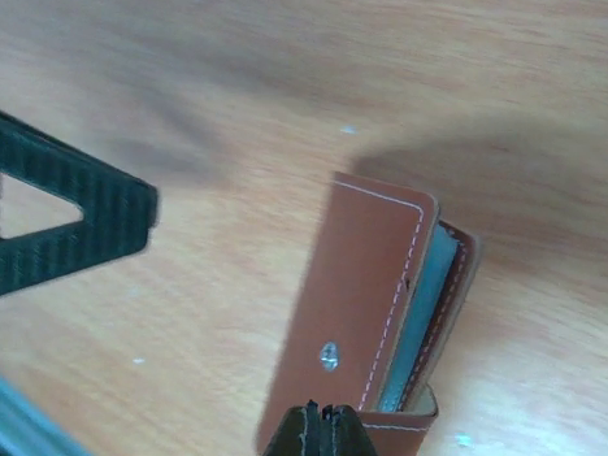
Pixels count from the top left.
> I want the one farther from the camera, the point at (344, 7) or the point at (564, 225).
The point at (344, 7) lies farther out.
> distance from the point at (509, 137) to the point at (572, 146), in m?
~0.019m
> What distance is the point at (460, 124) from the camera at, in m?
About 0.171m from the camera.
> Distance of the point at (346, 135) relative to the point at (346, 315), in m?
Best guess: 0.082m.
> how far away is the point at (346, 135) from the camera in this shot
Measure in m.
Depth: 0.193m.
> distance from camera to the point at (572, 146), in m?
Depth: 0.154m.
